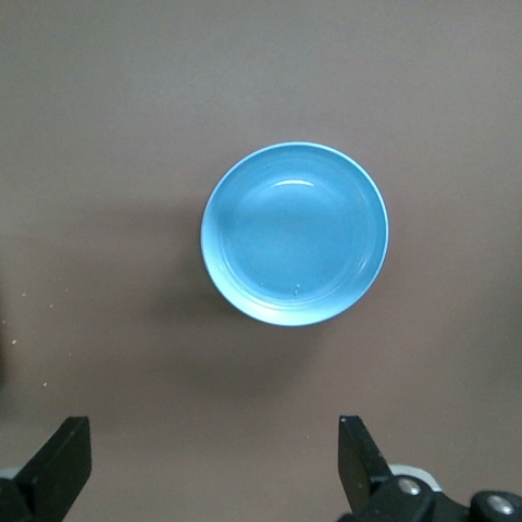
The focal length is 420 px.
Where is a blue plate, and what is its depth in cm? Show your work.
Location: (296, 225)
Endpoints: (201, 234), (387, 234)
Apparent size = 387 - 201 = 186 px
True size: about 19.7 cm
Depth = focal length * true size / apparent size = 420 * 19.7 / 186 = 44.5 cm
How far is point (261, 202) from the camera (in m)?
0.455
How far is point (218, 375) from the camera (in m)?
0.518
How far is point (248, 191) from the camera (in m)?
0.448
